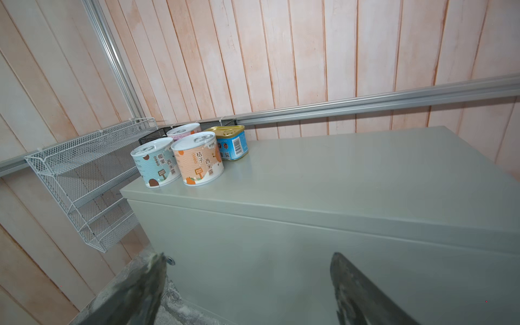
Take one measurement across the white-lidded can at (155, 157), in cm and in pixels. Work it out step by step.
Actual size: about 8.7 cm
Opposite edges: (149, 141), (165, 184)
Apparent size = sqrt((165 - 149)^2 + (184 - 141)^2) = 46 px
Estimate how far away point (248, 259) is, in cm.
27.9
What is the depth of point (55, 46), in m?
0.539
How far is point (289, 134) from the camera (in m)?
0.550
